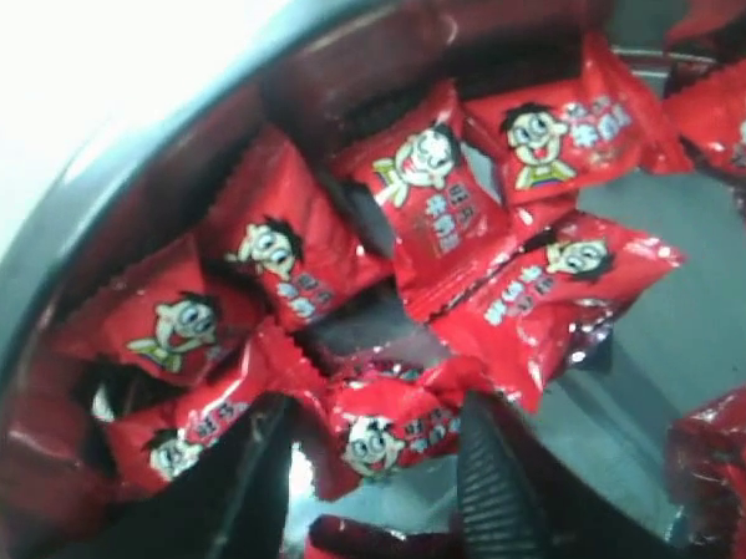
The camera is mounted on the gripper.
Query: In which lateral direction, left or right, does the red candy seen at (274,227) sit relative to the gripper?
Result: left
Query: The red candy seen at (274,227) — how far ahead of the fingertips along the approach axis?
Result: 0.6 centimeters
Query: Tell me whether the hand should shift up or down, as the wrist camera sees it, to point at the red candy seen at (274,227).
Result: up
